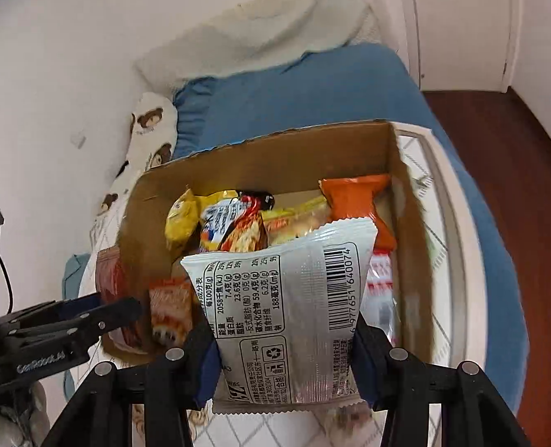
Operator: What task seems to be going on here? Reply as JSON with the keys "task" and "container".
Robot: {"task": "moving a snack packet into or out of a box", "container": "cardboard box"}
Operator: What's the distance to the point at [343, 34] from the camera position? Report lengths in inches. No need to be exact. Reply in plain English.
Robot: In this image, the depth of the point at [343, 34] is roughly 44 inches.
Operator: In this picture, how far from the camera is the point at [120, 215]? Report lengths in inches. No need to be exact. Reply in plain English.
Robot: From the lens, the point at [120, 215] is about 19 inches away.
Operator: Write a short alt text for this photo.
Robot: Robot gripper holding a packet over a box
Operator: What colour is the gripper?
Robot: Black
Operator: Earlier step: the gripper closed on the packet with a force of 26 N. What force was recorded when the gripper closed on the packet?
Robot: The recorded force was 26 N.
